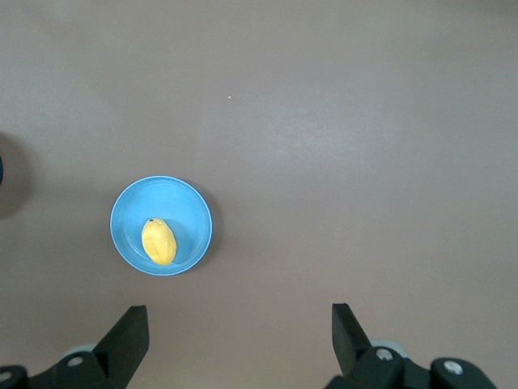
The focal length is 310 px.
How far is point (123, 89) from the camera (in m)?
0.598
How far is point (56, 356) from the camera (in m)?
0.655
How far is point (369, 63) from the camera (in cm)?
60.2
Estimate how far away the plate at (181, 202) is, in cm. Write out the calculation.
True span ≈ 19.9 cm
Opposite edges: (109, 226), (212, 226)
Apparent span = 212 - 109 = 103 px
Depth = focal length × true span / apparent span = 310 × 19.9 / 103 = 59.9 cm
